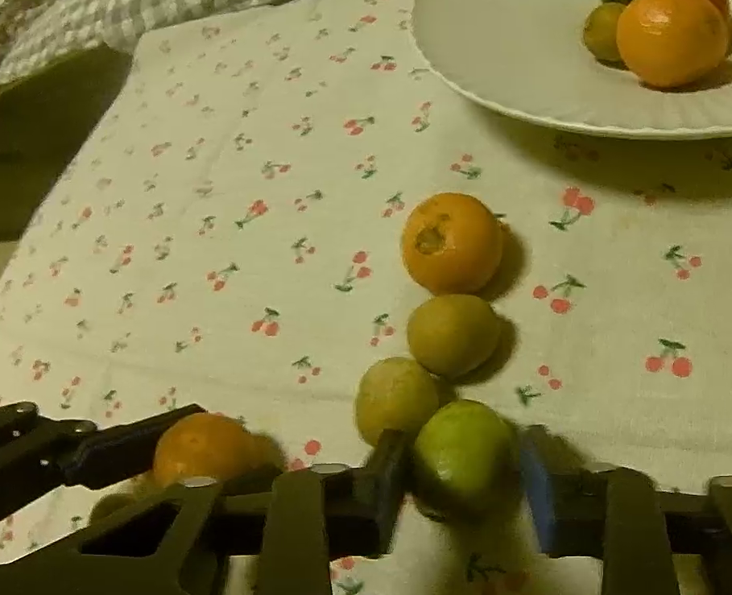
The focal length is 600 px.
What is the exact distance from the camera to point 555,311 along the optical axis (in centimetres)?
18.5

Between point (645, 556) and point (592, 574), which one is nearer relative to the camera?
point (645, 556)

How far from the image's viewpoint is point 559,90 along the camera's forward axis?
0.687 ft

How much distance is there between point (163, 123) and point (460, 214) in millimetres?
278

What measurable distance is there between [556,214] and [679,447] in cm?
9.6

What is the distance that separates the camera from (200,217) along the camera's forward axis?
30.2 centimetres

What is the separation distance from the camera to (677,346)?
6.31 inches

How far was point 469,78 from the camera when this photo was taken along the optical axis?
0.682 feet

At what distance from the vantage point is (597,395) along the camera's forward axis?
16.4 cm

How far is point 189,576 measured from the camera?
0.070 m

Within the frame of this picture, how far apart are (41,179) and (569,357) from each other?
90.2 centimetres

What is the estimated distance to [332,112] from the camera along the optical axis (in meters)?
0.305

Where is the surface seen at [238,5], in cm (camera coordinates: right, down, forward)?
(-11.0, -23.1, 43.5)

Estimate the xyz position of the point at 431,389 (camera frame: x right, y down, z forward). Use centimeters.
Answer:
(1.8, 2.6, 17.0)

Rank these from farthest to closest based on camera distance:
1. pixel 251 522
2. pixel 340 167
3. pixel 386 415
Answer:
pixel 340 167, pixel 386 415, pixel 251 522

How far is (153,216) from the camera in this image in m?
0.324

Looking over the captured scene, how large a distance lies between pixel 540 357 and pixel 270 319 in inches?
4.38

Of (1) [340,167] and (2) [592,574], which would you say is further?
(1) [340,167]

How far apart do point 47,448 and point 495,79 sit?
8.01 inches

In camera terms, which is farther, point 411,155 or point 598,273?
point 411,155

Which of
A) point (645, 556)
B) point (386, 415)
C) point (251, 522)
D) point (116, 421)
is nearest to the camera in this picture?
point (645, 556)

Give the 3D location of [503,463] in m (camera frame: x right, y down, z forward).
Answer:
(0.031, 0.039, 0.134)

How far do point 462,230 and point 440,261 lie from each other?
1.2cm
